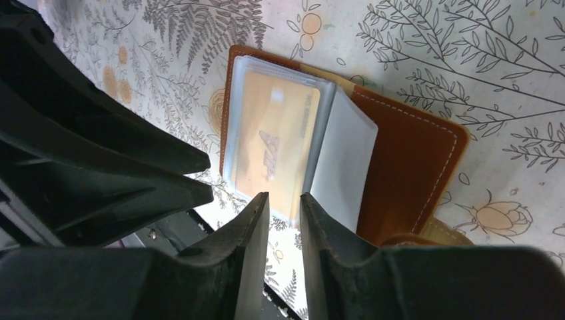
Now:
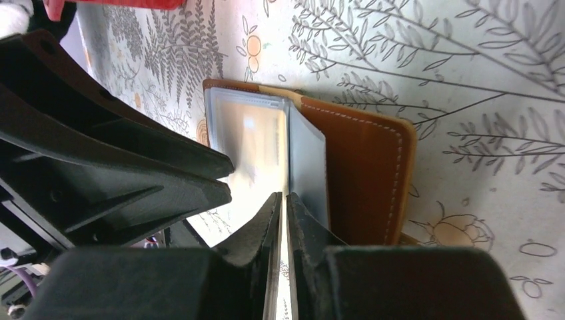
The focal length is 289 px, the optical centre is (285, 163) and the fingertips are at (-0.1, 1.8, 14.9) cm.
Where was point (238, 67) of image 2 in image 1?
[285, 41]
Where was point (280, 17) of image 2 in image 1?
[352, 2]
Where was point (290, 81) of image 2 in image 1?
[350, 66]
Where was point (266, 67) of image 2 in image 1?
[324, 47]
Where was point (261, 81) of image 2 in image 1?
[313, 61]
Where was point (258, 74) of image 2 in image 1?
[310, 53]
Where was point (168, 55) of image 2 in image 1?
[184, 13]
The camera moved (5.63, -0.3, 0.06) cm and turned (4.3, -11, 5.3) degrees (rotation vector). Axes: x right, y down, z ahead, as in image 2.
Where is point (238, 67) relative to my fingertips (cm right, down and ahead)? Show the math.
Same point in image 1: (285, 41)
Lens distortion: small
Corrected for the turn = (285, 41) rotated by (-4.3, 11, -5.3) degrees = (330, 62)
Shift in x = 330 - 238 = 92 px
Pixels from centre = 330 - 285 = 45 px
Depth = (focal length · move right - pixels from centre · move ahead) / shift = (289 · 5.63 - 45 · 0.06) / 92 = (1627.07 - 2.7) / 92 = 1624.37 / 92 = 17.7 cm
Right of the camera = (x - centre x) · depth / focal length = (238 - 285) · 17.7 / 289 = -2.9 cm
Down from the camera = (y - centre y) · depth / focal length = (67 - 163) · 17.7 / 289 = -5.9 cm
From the fingertips = (right, down, depth) - fingertips = (-2.9, -5.9, 17.7) - (-0.1, 1.8, 14.9) = (-2.8, -7.7, 2.8) cm
Between the fingers? no
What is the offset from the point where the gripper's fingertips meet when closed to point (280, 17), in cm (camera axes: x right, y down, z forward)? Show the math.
Same point in image 1: (352, 2)
Lens distortion: small
Corrected for the turn = (352, 2) rotated by (-4.3, 11, -5.3) degrees = (395, 13)
Shift in x = 395 - 280 = 115 px
Pixels from centre = 395 - 285 = 110 px
Depth = (focal length · move right - pixels from centre · move ahead) / shift = (289 · 5.63 - 110 · 0.06) / 115 = (1627.07 - 6.6) / 115 = 1620.47 / 115 = 14.1 cm
Right of the camera = (x - centre x) · depth / focal length = (280 - 285) · 14.1 / 289 = -0.2 cm
Down from the camera = (y - centre y) · depth / focal length = (17 - 163) · 14.1 / 289 = -7.1 cm
From the fingertips = (right, down, depth) - fingertips = (-0.2, -7.1, 14.1) - (-0.1, 1.8, 14.9) = (-0.1, -8.9, -0.8) cm
Between the fingers? no
